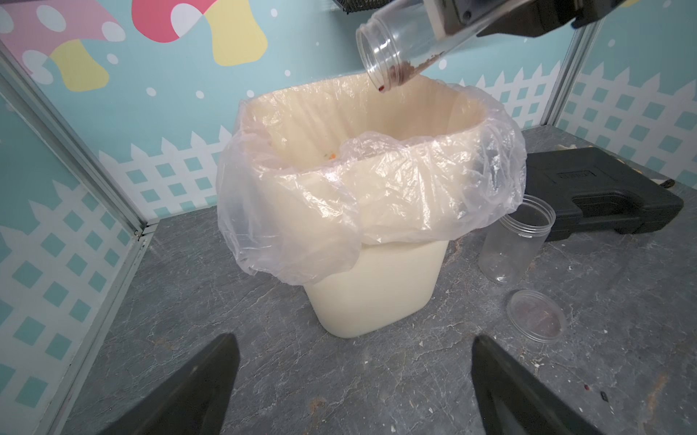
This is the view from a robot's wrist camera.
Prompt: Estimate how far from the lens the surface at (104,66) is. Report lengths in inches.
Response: About 17.0 inches

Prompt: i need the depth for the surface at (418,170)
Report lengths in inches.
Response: About 6.4 inches

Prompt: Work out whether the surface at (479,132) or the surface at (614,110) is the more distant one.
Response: The surface at (614,110)

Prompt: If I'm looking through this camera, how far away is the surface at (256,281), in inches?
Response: About 16.6 inches

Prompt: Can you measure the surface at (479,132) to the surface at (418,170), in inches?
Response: About 2.3 inches

